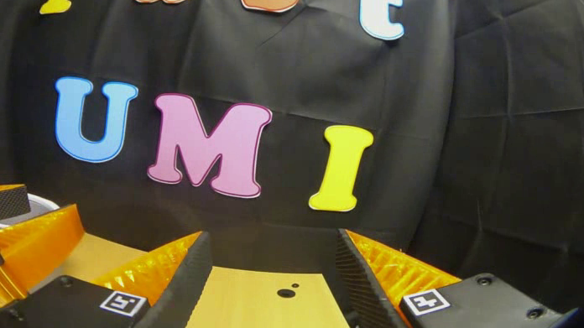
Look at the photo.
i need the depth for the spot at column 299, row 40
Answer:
about 0.900m
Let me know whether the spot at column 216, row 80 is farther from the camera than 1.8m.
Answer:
no
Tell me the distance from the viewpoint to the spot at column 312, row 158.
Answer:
about 0.950m
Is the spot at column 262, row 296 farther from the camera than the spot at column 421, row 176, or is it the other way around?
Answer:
the spot at column 421, row 176
